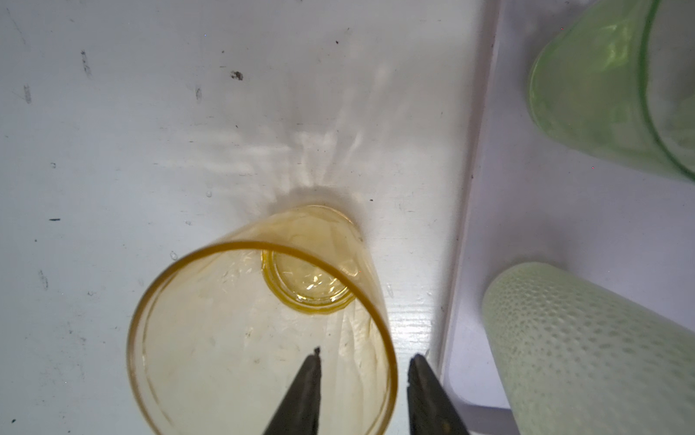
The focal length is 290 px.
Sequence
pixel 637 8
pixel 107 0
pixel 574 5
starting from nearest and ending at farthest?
pixel 637 8
pixel 574 5
pixel 107 0

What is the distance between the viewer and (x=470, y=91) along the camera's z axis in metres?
0.146

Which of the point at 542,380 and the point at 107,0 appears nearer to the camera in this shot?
the point at 542,380

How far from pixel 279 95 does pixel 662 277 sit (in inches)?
9.20

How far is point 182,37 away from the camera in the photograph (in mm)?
154

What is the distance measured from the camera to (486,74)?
142 millimetres

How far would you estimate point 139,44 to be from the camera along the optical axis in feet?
0.517

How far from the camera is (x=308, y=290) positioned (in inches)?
7.17

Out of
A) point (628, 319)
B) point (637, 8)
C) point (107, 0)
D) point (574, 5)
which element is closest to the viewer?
point (637, 8)

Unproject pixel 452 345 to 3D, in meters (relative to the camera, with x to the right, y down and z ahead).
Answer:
(0.066, 0.074, 0.183)

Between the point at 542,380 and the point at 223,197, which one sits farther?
the point at 223,197

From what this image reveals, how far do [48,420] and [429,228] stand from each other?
0.299 m

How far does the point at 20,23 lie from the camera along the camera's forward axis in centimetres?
16.1

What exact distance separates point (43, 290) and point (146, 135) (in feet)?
0.405

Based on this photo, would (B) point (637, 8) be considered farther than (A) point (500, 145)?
No

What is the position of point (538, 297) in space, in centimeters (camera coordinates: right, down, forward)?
(8.7, 3.3, 13.0)

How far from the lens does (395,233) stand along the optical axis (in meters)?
0.170

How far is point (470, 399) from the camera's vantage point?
0.193 meters

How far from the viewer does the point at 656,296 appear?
160 millimetres

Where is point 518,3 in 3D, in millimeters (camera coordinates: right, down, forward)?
(83, -96, 132)

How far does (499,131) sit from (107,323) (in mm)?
264

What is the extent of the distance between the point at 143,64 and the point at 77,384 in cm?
20.9

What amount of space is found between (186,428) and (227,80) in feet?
0.479
